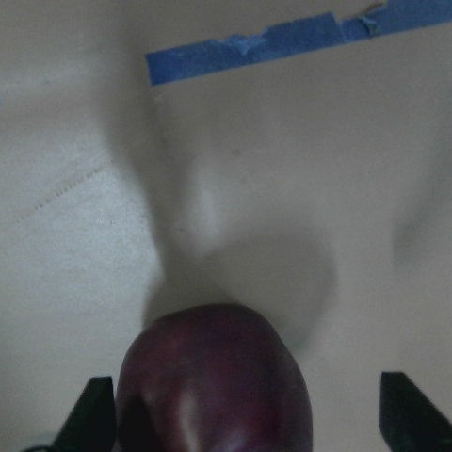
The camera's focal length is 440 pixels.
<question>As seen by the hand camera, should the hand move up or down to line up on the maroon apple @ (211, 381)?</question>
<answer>Up</answer>
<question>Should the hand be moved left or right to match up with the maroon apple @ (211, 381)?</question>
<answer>Left</answer>
